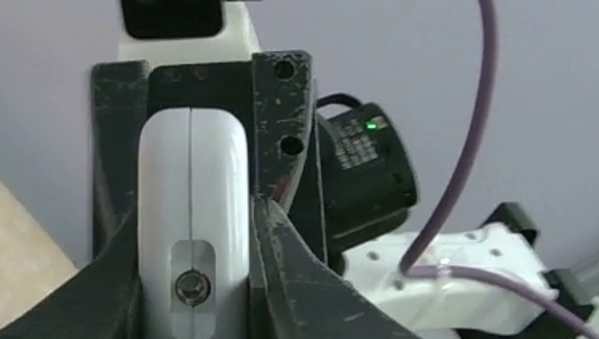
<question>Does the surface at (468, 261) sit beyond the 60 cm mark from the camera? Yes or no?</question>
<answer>No.</answer>
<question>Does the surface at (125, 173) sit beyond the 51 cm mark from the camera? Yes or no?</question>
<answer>No.</answer>
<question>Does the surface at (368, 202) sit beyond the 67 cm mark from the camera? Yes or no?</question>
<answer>No.</answer>
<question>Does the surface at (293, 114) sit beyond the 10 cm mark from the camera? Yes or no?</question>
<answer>Yes.</answer>
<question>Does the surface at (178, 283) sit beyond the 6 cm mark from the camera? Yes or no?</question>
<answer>Yes.</answer>
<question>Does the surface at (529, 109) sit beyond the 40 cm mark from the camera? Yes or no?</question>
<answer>Yes.</answer>
